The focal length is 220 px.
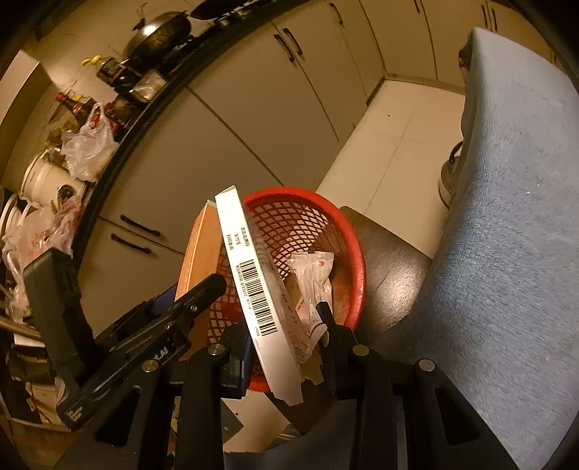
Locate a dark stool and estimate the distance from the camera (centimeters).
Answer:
[390, 260], 32.3 centimeters

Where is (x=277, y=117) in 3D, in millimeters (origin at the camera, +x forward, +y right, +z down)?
(667, -26, -454)

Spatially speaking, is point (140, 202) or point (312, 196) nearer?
point (312, 196)

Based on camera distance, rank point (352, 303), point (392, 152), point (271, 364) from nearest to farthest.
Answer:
1. point (271, 364)
2. point (352, 303)
3. point (392, 152)

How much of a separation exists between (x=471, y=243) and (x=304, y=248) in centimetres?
27.1

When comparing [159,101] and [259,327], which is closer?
[259,327]

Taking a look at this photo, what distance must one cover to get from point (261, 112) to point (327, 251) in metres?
0.544

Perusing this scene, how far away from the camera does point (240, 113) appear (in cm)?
56.1

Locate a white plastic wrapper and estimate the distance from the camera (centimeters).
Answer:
(312, 274), 32.6 centimeters

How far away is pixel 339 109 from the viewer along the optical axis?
2.885 feet

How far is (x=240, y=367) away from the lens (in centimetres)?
7.3

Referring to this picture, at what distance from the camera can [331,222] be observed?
0.201 meters

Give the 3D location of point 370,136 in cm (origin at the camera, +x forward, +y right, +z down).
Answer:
(99.3, 44.5, -59.1)

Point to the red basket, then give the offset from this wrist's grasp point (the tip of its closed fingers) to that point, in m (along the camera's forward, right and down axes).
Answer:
(325, 209), offset (0.067, 0.035, -0.072)

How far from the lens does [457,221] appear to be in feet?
0.305

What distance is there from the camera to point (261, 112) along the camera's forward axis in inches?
24.09

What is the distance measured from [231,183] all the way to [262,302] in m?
0.636

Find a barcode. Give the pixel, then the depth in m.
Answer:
[249,274], 0.099 m

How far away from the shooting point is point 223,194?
0.412 feet

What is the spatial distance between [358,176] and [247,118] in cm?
58.7

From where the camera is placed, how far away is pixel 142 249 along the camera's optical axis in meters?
0.517

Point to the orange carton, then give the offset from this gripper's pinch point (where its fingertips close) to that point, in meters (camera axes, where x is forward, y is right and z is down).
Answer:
(199, 249), offset (0.048, -0.073, -0.036)

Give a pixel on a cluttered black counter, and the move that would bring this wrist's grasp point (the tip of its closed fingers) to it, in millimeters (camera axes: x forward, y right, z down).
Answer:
(152,101), offset (238, -314, -385)
